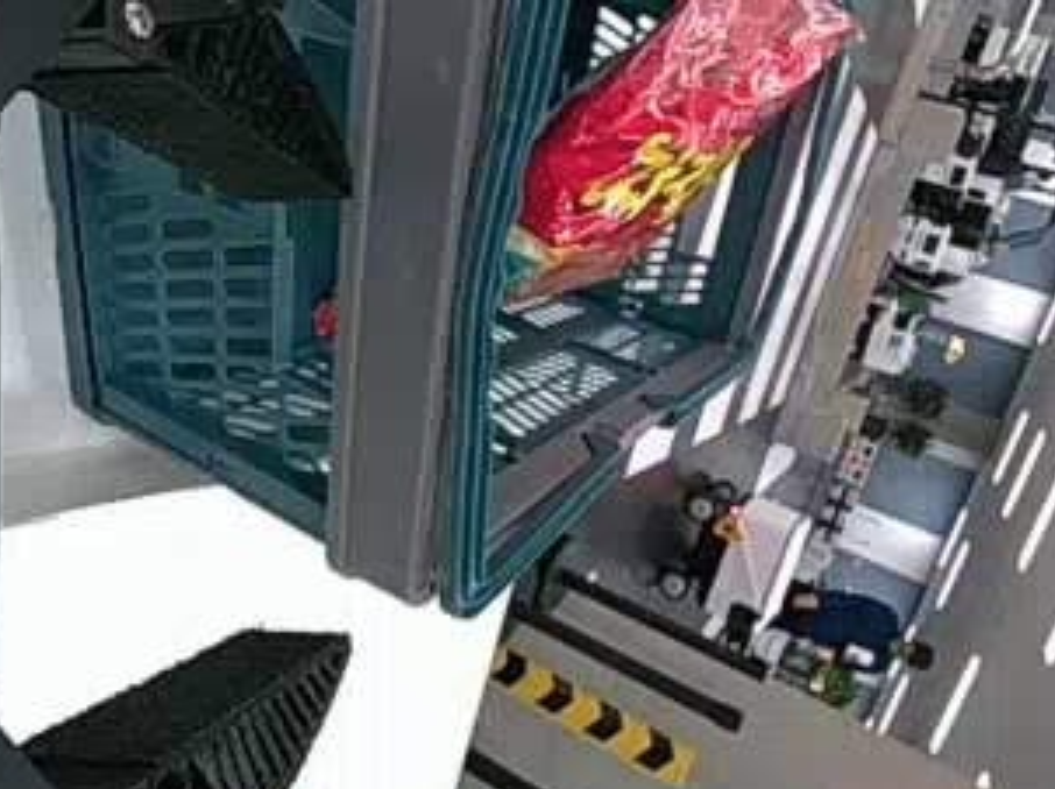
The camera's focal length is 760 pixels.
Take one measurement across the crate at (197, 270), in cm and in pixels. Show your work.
True size ≈ 31.1 cm
Opposite edges: (49, 169), (740, 372)
Apparent size = √((740 − 49)² + (372 − 169)²) = 720 px
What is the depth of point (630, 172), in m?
0.297
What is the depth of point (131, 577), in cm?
30.5
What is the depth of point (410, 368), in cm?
18.7
